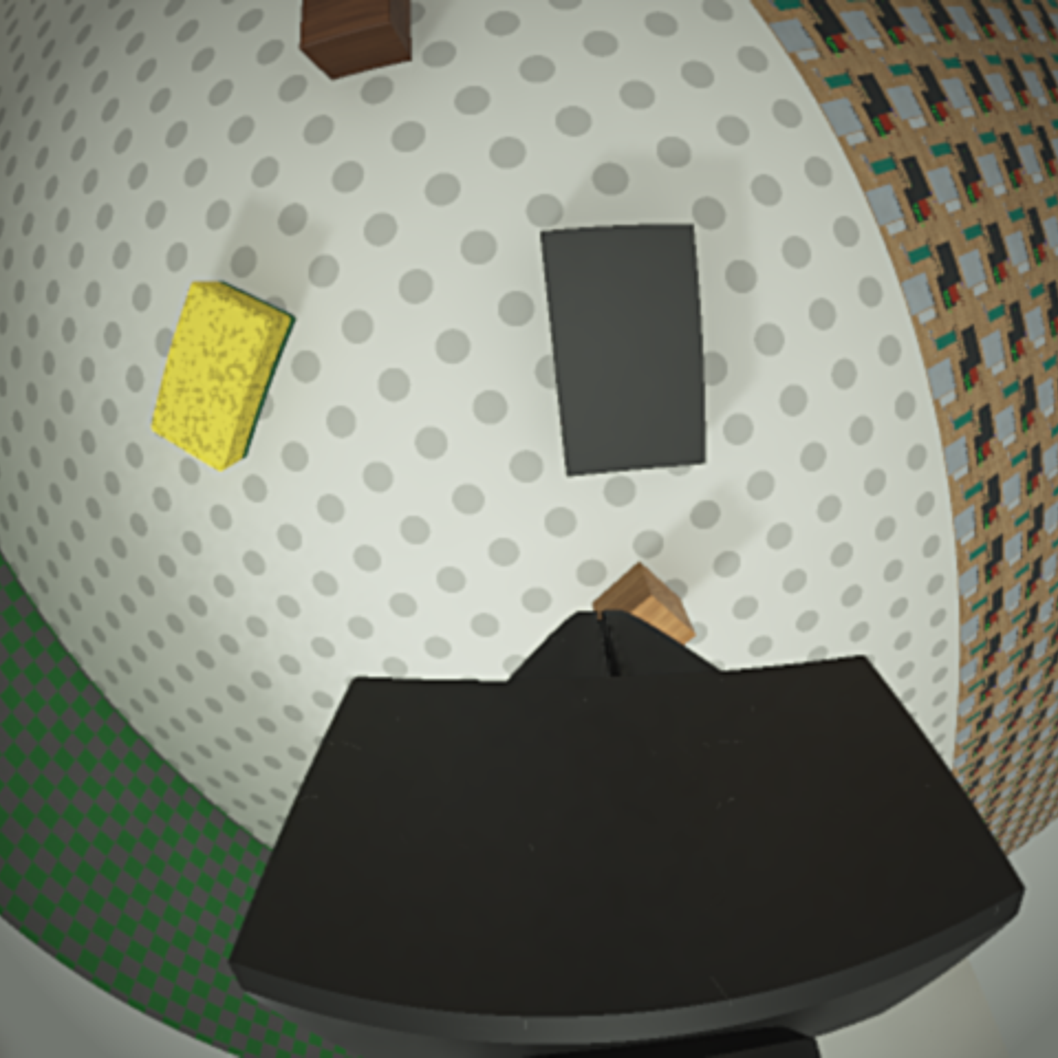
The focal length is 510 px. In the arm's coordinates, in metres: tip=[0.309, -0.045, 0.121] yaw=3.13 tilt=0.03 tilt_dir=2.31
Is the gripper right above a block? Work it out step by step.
Block: at (646, 602)
Where the gripper would land: (573, 477)
Error right in the picture ≈ 0.034 m
Error up in the picture ≈ -0.053 m
Picture right, in the arm's axes = (cos(yaw), sin(yaw)) = (cos(3.13), sin(3.13)) = (-1.000, 0.012)
Picture up, in the arm's axes = (-sin(yaw), cos(yaw)) = (-0.012, -1.000)
Move = error right × picture right + error up × picture up = 0.034 × (-1.000, 0.012) + (-0.053) × (-0.012, -1.000) = (-0.033, 0.053) m
Target = tip + move = (0.309, -0.045) + (-0.033, 0.053) = (0.276, 0.008) m
Distance to move = √((-0.033)² + 0.053²) = 0.062 m
Lined up (within 0.02 m)? 0.062 ≥ 0.02, so no
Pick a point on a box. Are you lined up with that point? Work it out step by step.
Box: at (627, 347)
Where the gripper would land: (573, 477)
Error right in the picture ≈ 0.022 m
Error up in the picture ≈ 0.067 m
Picture right, in the arm's axes = (cos(yaw), sin(yaw)) = (cos(3.13), sin(3.13)) = (-1.000, 0.012)
Picture up, in the arm's axes = (-sin(yaw), cos(yaw)) = (-0.012, -1.000)
Move = error right × picture right + error up × picture up = 0.022 × (-1.000, 0.012) + 0.067 × (-0.012, -1.000) = (-0.023, -0.067) m
Target = tip + move = (0.309, -0.045) + (-0.023, -0.067) = (0.286, -0.112) m
Distance to move = √((-0.023)² + (-0.067)²) = 0.071 m
Lined up (within 0.02 m)? 0.071 ≥ 0.02, so no
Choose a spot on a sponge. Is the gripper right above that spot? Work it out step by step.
Sponge: at (219, 371)
Where the gripper would land: (573, 477)
Error right in the picture ≈ -0.170 m
Error up in the picture ≈ 0.074 m
Picture right, in the arm's axes = (cos(yaw), sin(yaw)) = (cos(3.13), sin(3.13)) = (-1.000, 0.012)
Picture up, in the arm's axes = (-sin(yaw), cos(yaw)) = (-0.012, -1.000)
Move = error right × picture right + error up × picture up = -0.170 × (-1.000, 0.012) + 0.074 × (-0.012, -1.000) = (0.169, -0.076) m
Target = tip + move = (0.309, -0.045) + (0.169, -0.076) = (0.478, -0.121) m
Distance to move = √(0.169² + (-0.076)²) = 0.185 m
Lined up (within 0.02 m)? 0.185 ≥ 0.02, so no
